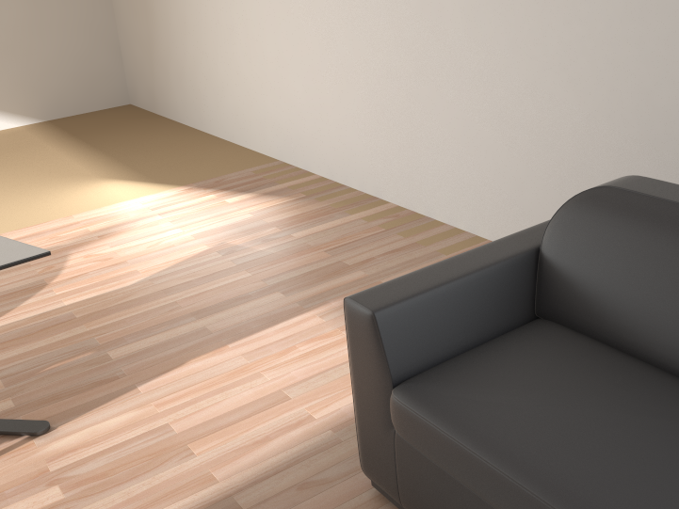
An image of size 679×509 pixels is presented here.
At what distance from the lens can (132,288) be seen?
417 centimetres

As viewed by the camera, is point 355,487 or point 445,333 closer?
point 445,333

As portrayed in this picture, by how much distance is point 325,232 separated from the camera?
15.1 feet

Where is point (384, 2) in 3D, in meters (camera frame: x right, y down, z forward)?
(0.25, -1.38, 4.44)

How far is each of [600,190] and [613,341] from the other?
45 centimetres

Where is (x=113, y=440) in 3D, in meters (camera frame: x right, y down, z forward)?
(-0.79, 0.64, 2.97)

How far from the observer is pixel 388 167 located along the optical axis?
488 centimetres

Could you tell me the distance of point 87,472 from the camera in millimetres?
2815

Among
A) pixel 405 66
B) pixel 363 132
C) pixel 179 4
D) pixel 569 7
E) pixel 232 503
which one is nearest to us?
pixel 232 503

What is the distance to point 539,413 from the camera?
6.68 feet

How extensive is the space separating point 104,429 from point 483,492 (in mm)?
1590

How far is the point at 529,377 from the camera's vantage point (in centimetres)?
218

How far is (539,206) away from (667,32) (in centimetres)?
110

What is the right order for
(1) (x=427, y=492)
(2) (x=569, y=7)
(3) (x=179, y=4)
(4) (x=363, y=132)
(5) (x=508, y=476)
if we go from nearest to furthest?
1. (5) (x=508, y=476)
2. (1) (x=427, y=492)
3. (2) (x=569, y=7)
4. (4) (x=363, y=132)
5. (3) (x=179, y=4)

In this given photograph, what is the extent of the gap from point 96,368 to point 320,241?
147 cm

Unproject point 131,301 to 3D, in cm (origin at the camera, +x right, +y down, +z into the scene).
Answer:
(-100, 22, 402)

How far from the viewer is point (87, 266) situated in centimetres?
449

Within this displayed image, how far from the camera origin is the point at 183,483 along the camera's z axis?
2.71 meters

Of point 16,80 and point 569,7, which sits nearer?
point 569,7

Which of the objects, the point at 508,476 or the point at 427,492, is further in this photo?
the point at 427,492

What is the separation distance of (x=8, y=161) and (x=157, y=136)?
121cm

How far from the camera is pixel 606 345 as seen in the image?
2291 millimetres

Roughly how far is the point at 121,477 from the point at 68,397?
62 cm
